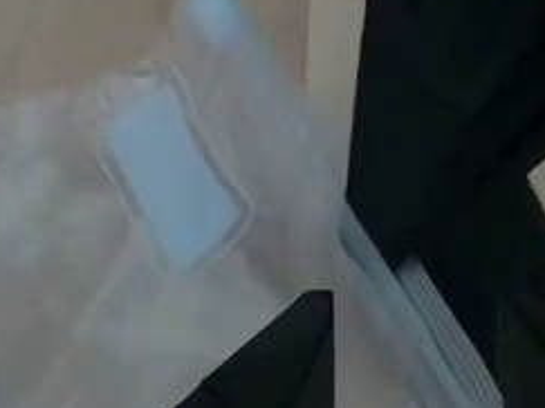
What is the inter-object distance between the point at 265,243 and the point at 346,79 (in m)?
0.068

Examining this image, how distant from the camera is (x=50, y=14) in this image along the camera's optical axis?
0.762 ft

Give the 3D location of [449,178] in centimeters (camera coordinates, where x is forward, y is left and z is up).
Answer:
(11.6, -2.9, 0.4)

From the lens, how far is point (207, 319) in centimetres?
20.8

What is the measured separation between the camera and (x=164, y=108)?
0.752 feet

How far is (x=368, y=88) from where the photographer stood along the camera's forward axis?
0.409 ft

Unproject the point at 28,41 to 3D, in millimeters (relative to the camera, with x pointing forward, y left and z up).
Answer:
(227, 73, 49)

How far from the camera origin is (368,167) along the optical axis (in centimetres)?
12.8

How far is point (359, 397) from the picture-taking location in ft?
0.686

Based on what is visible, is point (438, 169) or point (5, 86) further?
point (5, 86)

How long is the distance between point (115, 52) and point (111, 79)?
10 mm

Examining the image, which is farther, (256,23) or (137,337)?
(256,23)

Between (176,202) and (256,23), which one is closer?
(176,202)

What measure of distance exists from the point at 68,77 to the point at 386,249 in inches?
5.28

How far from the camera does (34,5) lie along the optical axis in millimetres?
232

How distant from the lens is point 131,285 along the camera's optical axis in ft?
0.679

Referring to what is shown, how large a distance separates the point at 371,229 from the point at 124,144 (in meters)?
0.112
